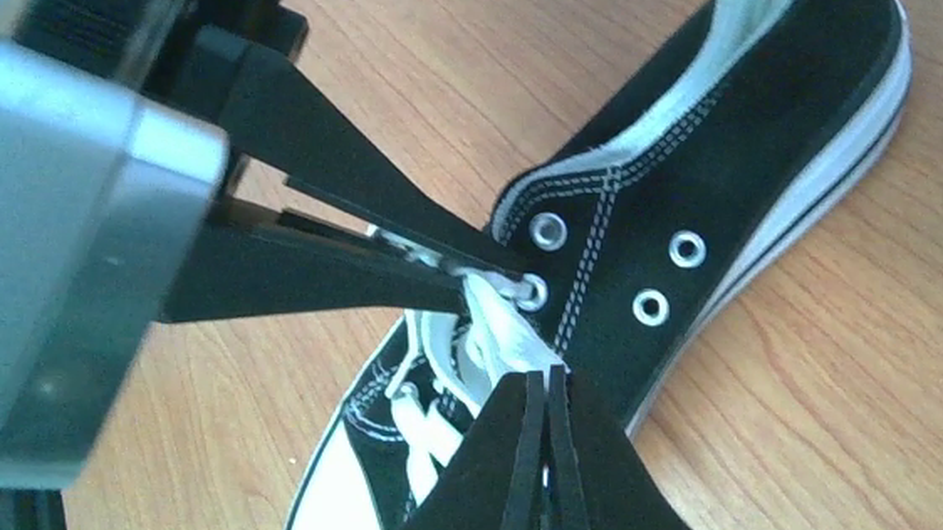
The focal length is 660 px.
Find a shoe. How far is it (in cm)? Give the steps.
Location: (765, 106)
Edges: (503, 191), (681, 351)
Apparent span = sqrt((681 - 503)^2 + (351 - 191)^2) = 239 px
Real span ≈ 6.4 cm
Distance from the camera = focal length * real span / apparent span = 660 * 6.4 / 239 = 17.7 cm
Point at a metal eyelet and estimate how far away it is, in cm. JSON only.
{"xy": [650, 302], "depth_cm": 16.8}
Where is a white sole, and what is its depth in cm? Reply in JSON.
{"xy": [856, 148], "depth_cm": 16.7}
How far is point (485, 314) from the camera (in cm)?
14.4
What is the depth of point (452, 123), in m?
0.277
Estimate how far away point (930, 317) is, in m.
0.164
